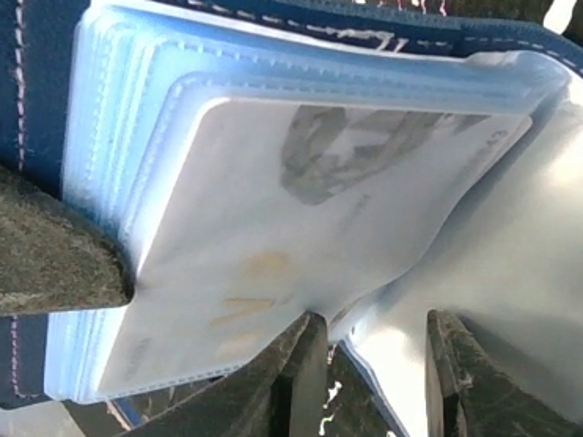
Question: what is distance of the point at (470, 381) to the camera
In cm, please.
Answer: Its depth is about 9.6 centimetres.

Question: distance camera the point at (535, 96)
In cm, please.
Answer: About 10.4 centimetres from the camera.

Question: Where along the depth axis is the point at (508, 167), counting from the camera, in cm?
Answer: Close to 12.0 centimetres.

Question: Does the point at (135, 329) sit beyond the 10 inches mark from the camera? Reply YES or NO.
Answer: NO.

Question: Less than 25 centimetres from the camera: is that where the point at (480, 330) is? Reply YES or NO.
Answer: YES.

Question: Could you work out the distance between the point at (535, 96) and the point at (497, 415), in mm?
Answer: It comes to 51 millimetres.

